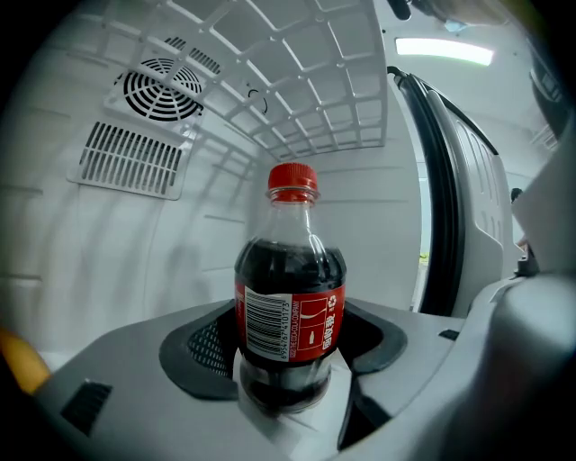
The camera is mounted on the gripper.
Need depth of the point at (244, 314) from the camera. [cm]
~6.8 cm
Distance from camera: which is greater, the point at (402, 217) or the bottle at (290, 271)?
The point at (402, 217)
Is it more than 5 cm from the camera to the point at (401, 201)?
Yes
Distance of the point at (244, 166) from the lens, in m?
~0.172 m
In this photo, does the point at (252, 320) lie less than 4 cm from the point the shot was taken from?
No
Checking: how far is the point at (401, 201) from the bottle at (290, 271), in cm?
~14.3 cm
